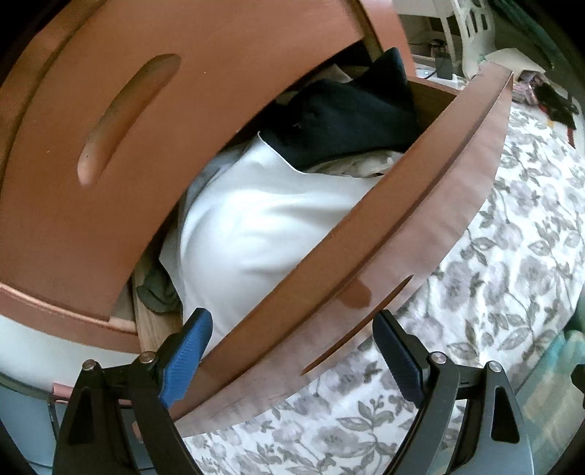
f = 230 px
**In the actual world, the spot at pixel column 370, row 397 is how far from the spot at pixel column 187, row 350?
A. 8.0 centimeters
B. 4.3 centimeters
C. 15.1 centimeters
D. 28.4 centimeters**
D

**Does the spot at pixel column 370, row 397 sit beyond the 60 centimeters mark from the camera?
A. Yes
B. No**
B

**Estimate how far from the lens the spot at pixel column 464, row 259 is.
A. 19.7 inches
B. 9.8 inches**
B

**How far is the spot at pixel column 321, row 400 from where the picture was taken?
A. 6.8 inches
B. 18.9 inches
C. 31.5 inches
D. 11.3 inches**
D

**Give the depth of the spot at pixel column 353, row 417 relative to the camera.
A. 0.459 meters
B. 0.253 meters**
B

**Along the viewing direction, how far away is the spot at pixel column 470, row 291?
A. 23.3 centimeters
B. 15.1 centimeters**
A

